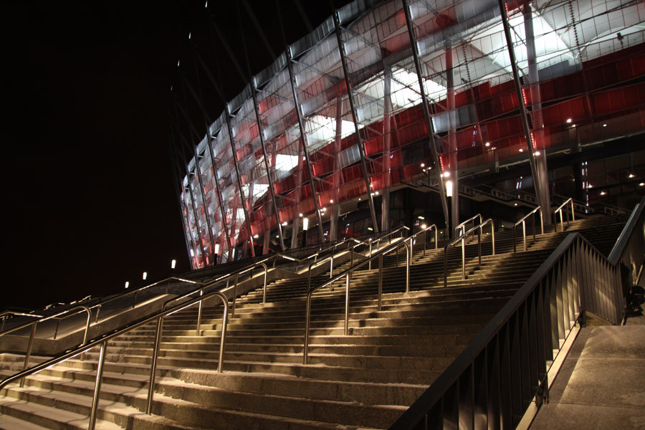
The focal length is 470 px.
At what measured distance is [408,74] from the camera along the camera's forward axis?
32469 mm

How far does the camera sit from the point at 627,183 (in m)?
28.9

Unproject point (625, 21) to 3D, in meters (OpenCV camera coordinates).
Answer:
(14.02, -8.94, 21.77)

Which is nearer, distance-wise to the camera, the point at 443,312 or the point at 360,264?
the point at 443,312

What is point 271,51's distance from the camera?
121 feet

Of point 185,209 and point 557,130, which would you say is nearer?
point 557,130

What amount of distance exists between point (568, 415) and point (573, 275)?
2.29 meters

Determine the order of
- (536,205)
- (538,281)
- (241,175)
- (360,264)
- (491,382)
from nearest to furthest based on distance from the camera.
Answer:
1. (491,382)
2. (538,281)
3. (360,264)
4. (536,205)
5. (241,175)

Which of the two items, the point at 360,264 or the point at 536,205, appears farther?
the point at 536,205

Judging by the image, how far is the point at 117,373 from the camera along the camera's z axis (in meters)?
7.30

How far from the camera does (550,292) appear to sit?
4.51 metres

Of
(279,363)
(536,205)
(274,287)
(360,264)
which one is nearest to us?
(279,363)

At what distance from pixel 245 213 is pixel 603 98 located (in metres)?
29.1

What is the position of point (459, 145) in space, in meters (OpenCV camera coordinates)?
(7.97, -4.04, 27.44)

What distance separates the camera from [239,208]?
51312mm

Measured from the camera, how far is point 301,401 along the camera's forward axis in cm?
466

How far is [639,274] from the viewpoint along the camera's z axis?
9.88 m

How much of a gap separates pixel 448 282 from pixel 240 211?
4296 cm

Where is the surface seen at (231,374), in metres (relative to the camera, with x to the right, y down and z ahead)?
(-1.11, 1.95, 5.75)

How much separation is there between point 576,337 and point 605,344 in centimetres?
40

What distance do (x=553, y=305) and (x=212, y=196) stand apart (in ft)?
194

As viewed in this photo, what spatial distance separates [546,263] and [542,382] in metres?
1.25

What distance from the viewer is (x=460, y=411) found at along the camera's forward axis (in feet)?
9.25
